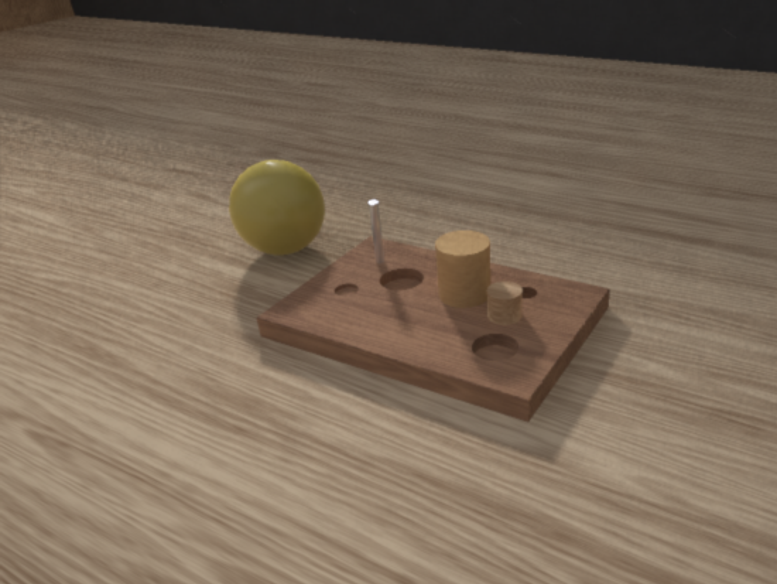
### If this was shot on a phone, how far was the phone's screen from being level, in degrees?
60°

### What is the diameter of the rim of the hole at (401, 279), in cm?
3 cm

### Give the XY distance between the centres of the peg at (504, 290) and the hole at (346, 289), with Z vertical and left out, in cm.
10 cm

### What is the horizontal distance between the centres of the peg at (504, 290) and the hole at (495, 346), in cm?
3 cm

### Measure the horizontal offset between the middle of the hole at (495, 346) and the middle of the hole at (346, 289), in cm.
11 cm

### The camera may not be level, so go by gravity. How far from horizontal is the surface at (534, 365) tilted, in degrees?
0°

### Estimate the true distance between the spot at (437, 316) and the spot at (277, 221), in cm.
14 cm

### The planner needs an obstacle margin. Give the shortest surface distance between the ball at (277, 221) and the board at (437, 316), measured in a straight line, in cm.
3 cm

